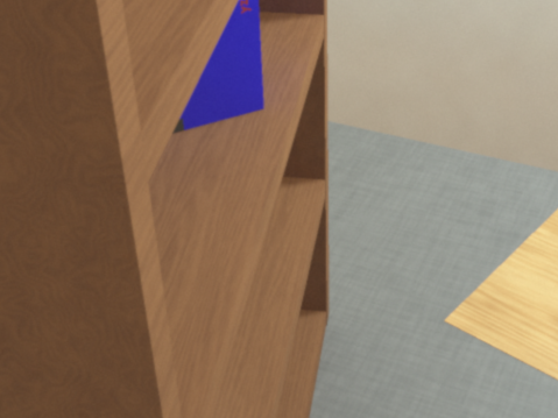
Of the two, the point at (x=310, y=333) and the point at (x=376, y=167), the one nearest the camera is the point at (x=310, y=333).
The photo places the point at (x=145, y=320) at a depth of 0.296 metres.
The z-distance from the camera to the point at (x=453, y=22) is 1.240 metres.
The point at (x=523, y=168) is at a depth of 1.064 metres.
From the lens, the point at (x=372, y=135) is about 1.131 metres away.
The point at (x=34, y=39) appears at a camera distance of 0.241 metres.
